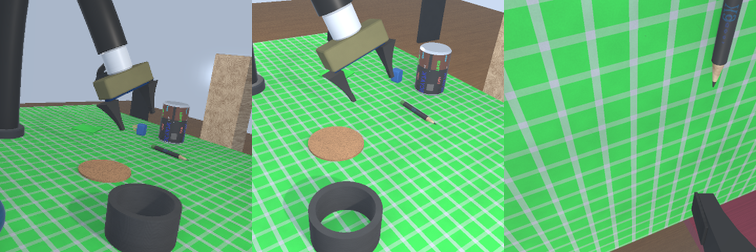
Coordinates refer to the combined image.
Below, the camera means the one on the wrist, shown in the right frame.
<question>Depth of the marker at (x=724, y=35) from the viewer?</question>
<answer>199 millimeters</answer>
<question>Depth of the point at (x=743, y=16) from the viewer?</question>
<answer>207 millimeters</answer>
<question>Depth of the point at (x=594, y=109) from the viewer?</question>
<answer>213 millimeters</answer>
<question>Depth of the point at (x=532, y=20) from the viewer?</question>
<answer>149 millimeters</answer>
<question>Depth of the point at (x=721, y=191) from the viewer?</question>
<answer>441 millimeters</answer>
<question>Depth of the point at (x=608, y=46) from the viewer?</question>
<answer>179 millimeters</answer>
